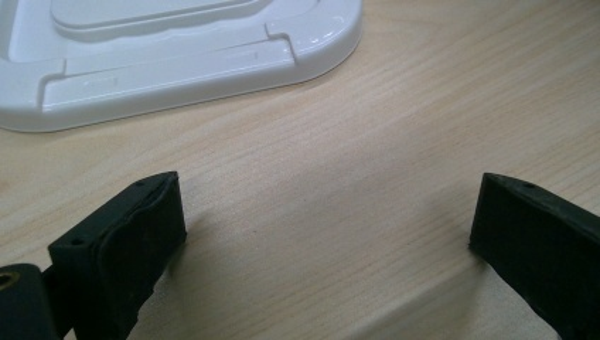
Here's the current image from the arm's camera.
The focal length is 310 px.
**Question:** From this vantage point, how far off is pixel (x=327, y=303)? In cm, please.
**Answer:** It's roughly 9.0 cm from the lens.

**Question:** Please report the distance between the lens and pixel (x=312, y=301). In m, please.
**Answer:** 0.091 m, roughly.

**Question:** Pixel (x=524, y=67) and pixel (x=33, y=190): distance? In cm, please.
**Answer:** I'd say 19.8 cm.

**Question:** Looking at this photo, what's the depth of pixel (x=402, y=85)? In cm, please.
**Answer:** 12.6 cm.

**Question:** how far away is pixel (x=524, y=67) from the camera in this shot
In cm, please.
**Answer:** Pixel (x=524, y=67) sits about 13.1 cm away.

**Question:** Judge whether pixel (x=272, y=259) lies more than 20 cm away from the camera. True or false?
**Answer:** false

